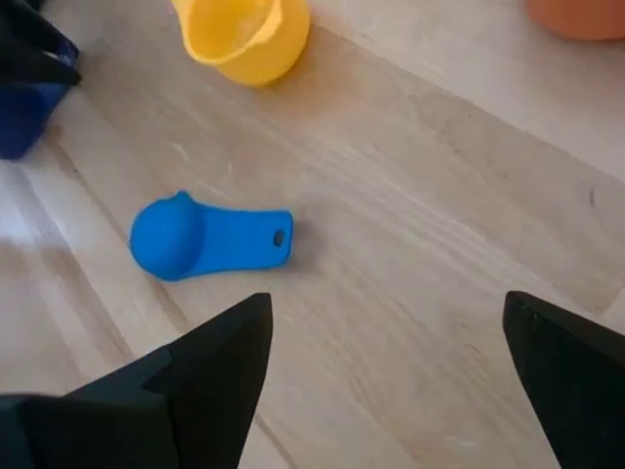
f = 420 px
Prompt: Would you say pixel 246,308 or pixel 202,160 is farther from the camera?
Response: pixel 202,160

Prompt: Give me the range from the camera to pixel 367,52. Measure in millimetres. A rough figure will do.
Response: 225

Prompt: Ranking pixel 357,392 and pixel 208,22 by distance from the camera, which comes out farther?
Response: pixel 208,22

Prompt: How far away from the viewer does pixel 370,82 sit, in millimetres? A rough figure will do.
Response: 221

